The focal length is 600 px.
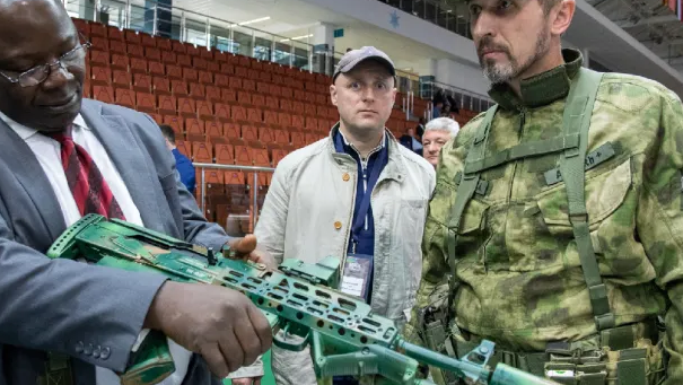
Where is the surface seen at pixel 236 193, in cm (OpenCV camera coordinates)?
(-104, 1, 589)

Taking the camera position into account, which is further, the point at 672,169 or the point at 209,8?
the point at 209,8

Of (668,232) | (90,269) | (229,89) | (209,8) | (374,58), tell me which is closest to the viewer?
(90,269)

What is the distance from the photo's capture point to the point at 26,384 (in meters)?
0.98

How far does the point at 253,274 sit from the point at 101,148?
48cm

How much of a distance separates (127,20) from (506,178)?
1064cm

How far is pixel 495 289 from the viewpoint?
1.47 m

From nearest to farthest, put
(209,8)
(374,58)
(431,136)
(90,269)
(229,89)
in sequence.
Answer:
1. (90,269)
2. (374,58)
3. (431,136)
4. (229,89)
5. (209,8)

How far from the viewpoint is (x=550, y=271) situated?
1393 mm

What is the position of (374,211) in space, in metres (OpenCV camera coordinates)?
(0.12, 0.07, 2.21)

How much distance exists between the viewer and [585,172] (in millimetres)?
1393

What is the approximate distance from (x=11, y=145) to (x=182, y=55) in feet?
33.7

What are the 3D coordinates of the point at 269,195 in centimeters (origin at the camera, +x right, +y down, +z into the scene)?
(-29, 1, 235)

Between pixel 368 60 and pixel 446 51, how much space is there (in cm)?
1586

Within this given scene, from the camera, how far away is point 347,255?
2179 mm

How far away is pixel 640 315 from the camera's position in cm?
136

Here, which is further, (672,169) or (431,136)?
(431,136)

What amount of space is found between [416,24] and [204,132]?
8758mm

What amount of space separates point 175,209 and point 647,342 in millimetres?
1077

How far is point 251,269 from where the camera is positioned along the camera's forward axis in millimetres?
990

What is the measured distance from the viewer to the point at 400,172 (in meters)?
2.28

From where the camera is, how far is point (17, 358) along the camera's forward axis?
979mm
